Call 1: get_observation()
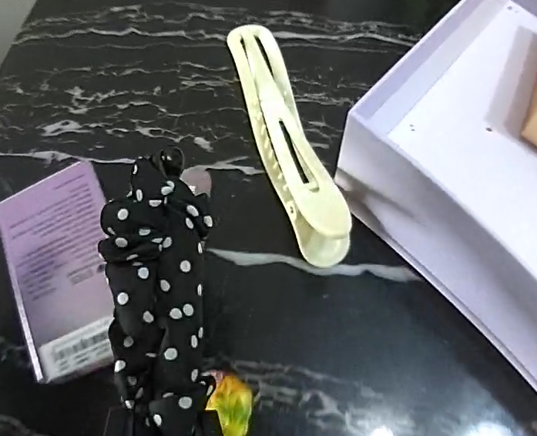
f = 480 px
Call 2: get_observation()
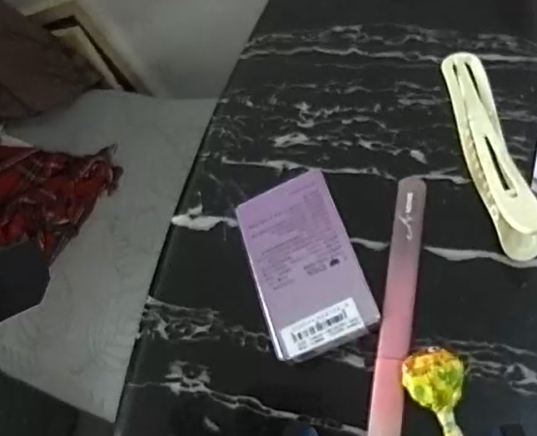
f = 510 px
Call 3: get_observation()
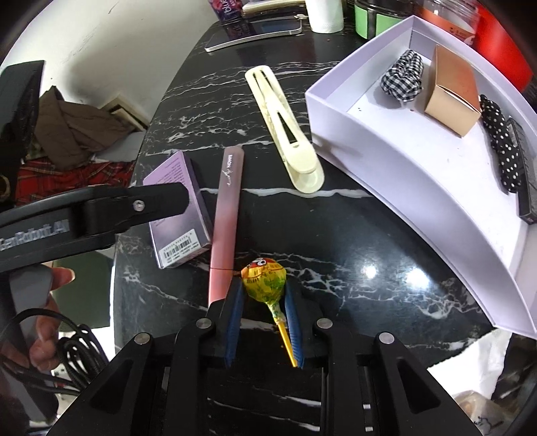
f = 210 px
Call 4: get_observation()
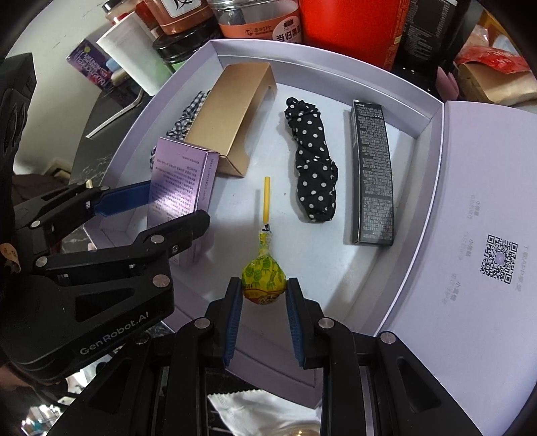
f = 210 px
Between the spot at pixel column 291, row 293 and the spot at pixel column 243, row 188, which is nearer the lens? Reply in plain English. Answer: Going with the spot at pixel column 291, row 293.
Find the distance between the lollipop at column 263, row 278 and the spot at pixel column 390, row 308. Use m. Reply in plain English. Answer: It comes to 0.068 metres.
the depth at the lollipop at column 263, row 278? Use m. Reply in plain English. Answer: Approximately 0.109 metres.
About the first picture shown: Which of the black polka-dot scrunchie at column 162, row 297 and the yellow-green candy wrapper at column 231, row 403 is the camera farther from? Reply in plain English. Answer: I'd go with the yellow-green candy wrapper.
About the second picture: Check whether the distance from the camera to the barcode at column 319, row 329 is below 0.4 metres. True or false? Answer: True
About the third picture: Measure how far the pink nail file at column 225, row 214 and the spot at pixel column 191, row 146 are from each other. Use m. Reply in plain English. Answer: Just about 0.089 metres.
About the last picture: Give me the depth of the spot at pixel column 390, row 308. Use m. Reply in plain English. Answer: The depth is 0.080 metres.
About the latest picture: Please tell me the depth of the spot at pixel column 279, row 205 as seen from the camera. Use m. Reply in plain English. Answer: That's 0.154 metres.
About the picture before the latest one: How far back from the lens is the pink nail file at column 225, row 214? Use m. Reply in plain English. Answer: Roughly 0.140 metres from the viewpoint.
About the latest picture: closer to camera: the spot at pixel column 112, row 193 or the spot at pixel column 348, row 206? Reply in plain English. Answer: The spot at pixel column 112, row 193 is nearer.
